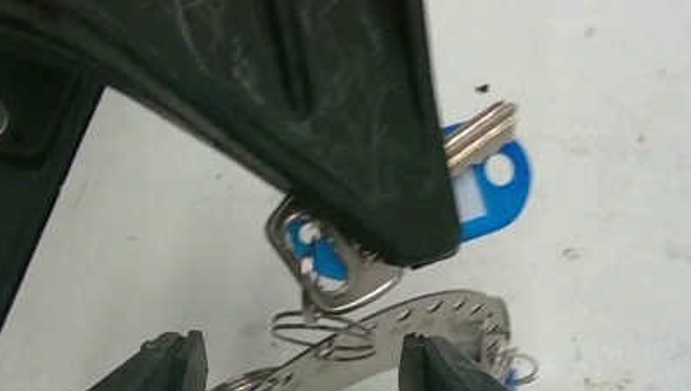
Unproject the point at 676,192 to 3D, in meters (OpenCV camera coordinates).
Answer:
(0.155, -0.001, 0.359)

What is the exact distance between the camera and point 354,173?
13.0cm

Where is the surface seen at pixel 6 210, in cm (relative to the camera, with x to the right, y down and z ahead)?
(-16.0, 0.7, 34.8)

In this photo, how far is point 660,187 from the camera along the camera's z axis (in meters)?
0.361

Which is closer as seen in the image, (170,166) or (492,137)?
(492,137)

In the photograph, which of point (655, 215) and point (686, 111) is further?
point (686, 111)

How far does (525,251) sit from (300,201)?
0.745 ft

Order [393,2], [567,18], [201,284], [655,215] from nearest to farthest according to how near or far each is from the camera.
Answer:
1. [393,2]
2. [201,284]
3. [655,215]
4. [567,18]

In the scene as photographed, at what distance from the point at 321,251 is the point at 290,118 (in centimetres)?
2.5

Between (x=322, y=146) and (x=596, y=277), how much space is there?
0.789 ft

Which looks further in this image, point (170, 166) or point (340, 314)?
point (170, 166)

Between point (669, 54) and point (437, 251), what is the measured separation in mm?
324

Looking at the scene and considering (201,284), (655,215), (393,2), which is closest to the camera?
(393,2)

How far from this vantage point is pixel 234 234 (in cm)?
34.5

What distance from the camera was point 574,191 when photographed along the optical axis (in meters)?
0.359

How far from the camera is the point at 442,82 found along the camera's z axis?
1.294ft

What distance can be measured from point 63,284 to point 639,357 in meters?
0.252

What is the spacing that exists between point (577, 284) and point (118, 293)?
0.203 m

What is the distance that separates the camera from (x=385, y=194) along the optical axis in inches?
5.16

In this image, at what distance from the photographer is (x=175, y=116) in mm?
136

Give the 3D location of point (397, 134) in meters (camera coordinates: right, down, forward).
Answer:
(0.009, -0.010, 0.132)

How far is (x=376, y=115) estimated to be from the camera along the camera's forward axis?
0.432ft

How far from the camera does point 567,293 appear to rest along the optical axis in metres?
0.331
